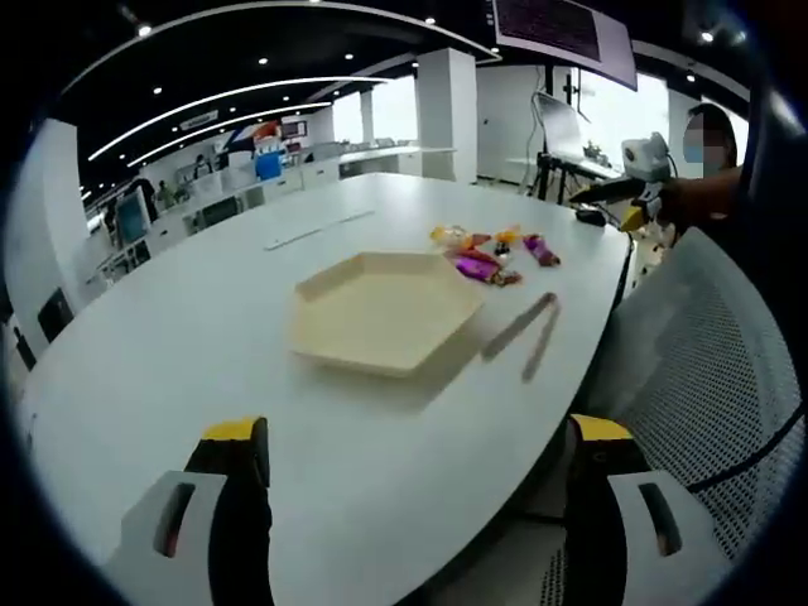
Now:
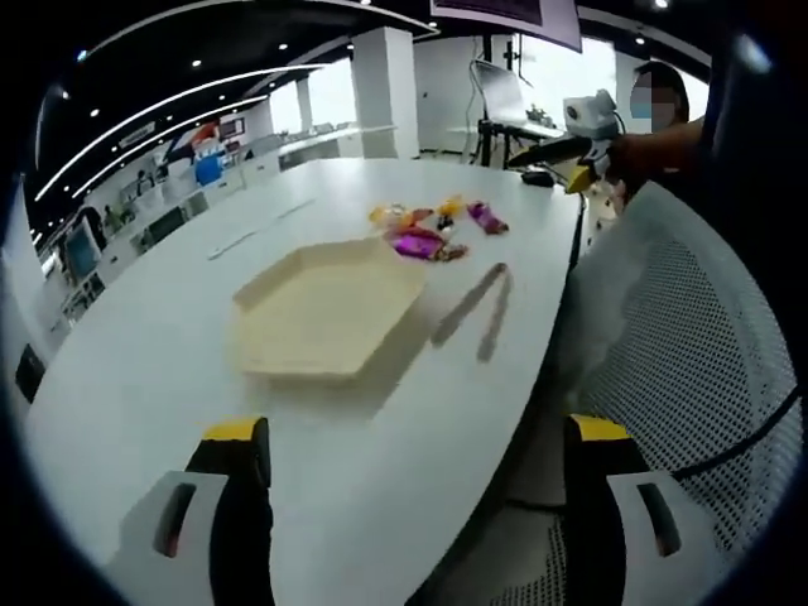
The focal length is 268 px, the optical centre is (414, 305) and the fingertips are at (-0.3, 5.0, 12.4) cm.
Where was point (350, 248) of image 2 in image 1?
[412, 259]
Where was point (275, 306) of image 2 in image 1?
[335, 302]
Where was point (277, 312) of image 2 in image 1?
[336, 308]
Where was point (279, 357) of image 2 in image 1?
[336, 349]
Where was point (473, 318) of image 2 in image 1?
[520, 340]
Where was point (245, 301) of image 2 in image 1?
[307, 292]
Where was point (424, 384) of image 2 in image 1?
[469, 393]
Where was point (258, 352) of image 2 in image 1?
[315, 341]
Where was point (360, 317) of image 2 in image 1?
[416, 324]
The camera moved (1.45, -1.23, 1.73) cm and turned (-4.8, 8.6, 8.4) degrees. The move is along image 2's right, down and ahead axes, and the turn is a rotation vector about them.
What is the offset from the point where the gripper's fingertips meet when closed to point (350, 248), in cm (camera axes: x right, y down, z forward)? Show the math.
Match in image 1: (412, 259)
Lens distortion: too large to triangulate
Depth by eye ≈ 32.9 cm
Right of the camera ≈ -8.2 cm
Down from the camera ≈ -7.4 cm
From the fingertips = (right, down, depth) − fingertips = (-8.2, -7.4, 32.9) − (-0.3, 5.0, 12.4) = (-7.9, -12.4, 20.5) cm
If I closed now, would that point be between the fingertips? no
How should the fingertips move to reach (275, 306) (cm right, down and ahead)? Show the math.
Match in image 1: (335, 302)
Lens distortion: too large to triangulate
Depth by eye ≈ 28.4 cm
Right of the camera ≈ -16.3 cm
Down from the camera ≈ 0.0 cm
From the fingertips = (right, down, depth) − fingertips = (-16.3, 0.0, 28.4) − (-0.3, 5.0, 12.4) = (-16.0, -5.0, 16.0) cm
If I closed now, would that point be between the fingertips? no
